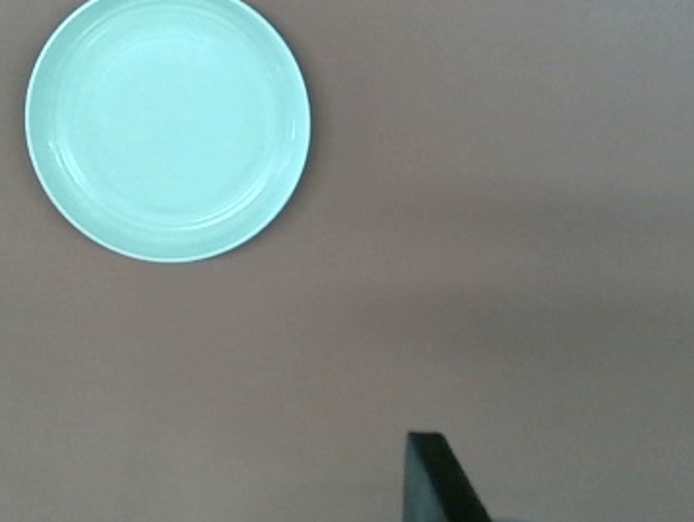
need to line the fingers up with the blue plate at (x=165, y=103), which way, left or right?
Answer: left
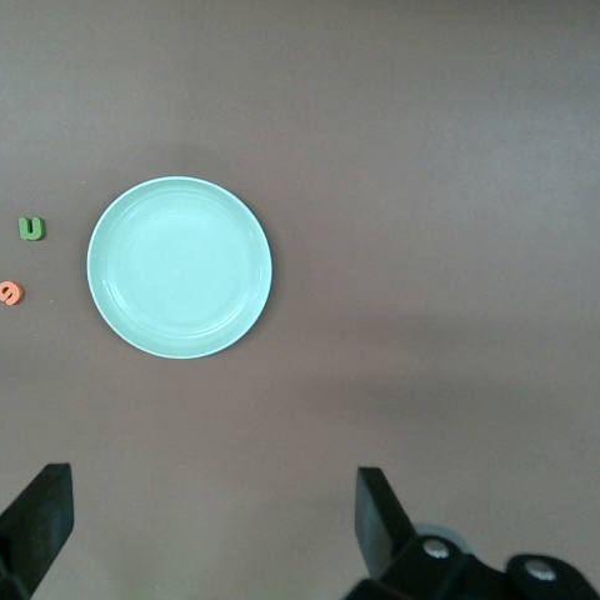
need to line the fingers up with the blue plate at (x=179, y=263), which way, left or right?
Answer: left
